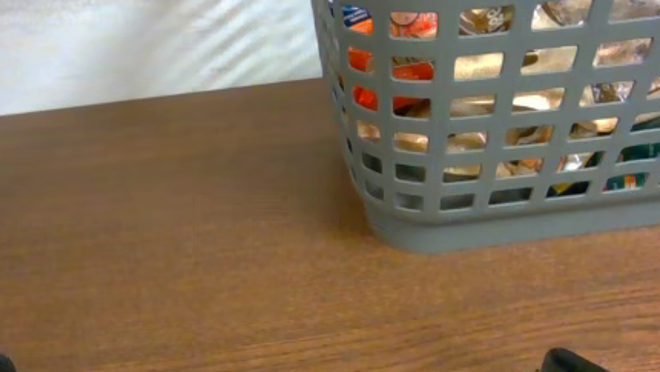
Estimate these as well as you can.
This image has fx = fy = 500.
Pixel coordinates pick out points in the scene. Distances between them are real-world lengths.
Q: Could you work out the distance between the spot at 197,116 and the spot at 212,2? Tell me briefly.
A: Estimated: 12.6 cm.
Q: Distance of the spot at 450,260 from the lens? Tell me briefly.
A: About 34.7 cm.
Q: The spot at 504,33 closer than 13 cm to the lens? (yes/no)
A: no
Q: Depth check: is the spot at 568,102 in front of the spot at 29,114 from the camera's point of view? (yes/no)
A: yes
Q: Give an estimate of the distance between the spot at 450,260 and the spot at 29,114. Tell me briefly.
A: Around 52.2 cm.
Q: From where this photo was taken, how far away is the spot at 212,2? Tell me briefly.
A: Close to 54.8 cm.
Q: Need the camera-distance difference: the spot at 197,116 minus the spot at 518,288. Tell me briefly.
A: About 22.6 cm further away.
